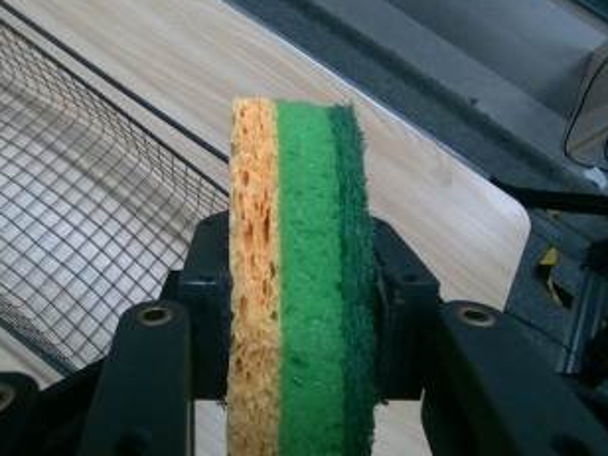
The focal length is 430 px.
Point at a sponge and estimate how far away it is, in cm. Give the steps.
Position in the image: (303, 397)
Endpoints: (233, 276), (372, 276)
Span in pixels = 372 - 233 = 139 px
Physical span: about 2.5 cm
Depth = focal length * physical span / span in pixels = 430 * 2.5 / 139 = 7.7 cm
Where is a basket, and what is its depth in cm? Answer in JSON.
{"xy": [52, 228], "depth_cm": 32.5}
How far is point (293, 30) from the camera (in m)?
1.287
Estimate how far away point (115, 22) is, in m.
0.414
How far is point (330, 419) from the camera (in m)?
0.071
